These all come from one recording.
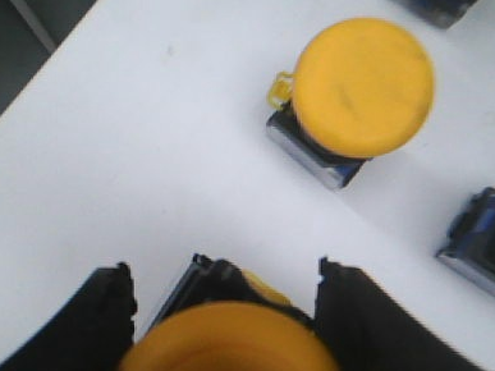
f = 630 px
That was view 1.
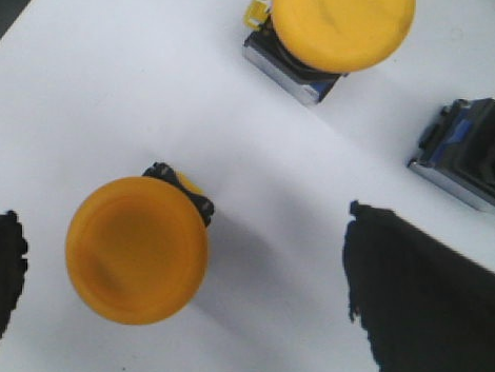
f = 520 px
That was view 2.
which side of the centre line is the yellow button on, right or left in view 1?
right
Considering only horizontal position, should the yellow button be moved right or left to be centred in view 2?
right
